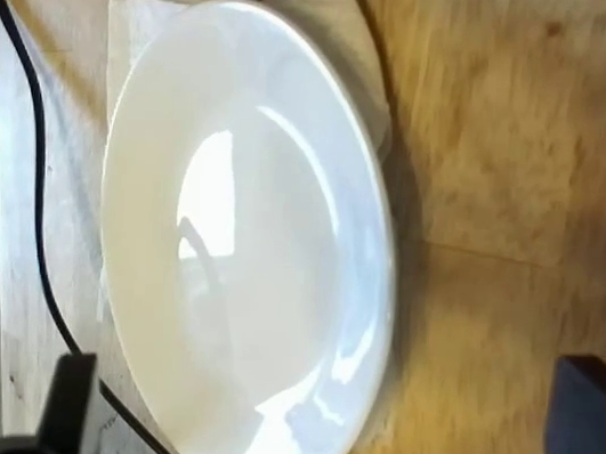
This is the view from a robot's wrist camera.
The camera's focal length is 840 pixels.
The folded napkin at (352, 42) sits 0.258 m from the camera.
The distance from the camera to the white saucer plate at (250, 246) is 0.305 m.
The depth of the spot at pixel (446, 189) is 0.246 m.
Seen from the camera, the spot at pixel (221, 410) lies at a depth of 0.319 m.
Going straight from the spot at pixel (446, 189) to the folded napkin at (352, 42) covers 0.053 m.
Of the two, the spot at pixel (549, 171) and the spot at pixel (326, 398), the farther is the spot at pixel (326, 398).
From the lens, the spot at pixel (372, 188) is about 0.246 m away.
